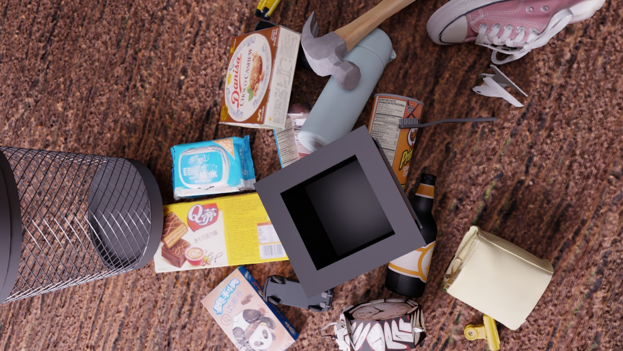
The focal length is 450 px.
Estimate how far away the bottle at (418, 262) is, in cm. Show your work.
Edge pixels: (430, 174), (402, 295)
True span across the line of sight ~ 18.7 cm
Span in the image = sqrt((430 - 402)**2 + (295 - 174)**2) = 124 px
Depth = focal length * true span / span in the image = 450 * 18.7 / 124 = 67.9 cm
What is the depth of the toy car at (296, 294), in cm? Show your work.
Edge pixels: (263, 286), (332, 303)
True span across the line of sight ~ 11.4 cm
Span in the image = sqrt((332 - 263)**2 + (303 - 286)**2) = 71 px
Depth = focal length * true span / span in the image = 450 * 11.4 / 71 = 72.3 cm
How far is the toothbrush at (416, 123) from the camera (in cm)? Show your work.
Edge pixels: (399, 122), (495, 120)
True span across the line of sight ~ 14.0 cm
Span in the image = sqrt((495 - 399)**2 + (122 - 120)**2) = 96 px
Depth = focal length * true span / span in the image = 450 * 14.0 / 96 = 65.6 cm
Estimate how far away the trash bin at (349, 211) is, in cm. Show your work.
Edge pixels: (312, 152), (369, 271)
True span across the line of sight ~ 16.5 cm
Span in the image = sqrt((369 - 312)**2 + (271 - 152)**2) = 132 px
Depth = focal length * true span / span in the image = 450 * 16.5 / 132 = 56.2 cm
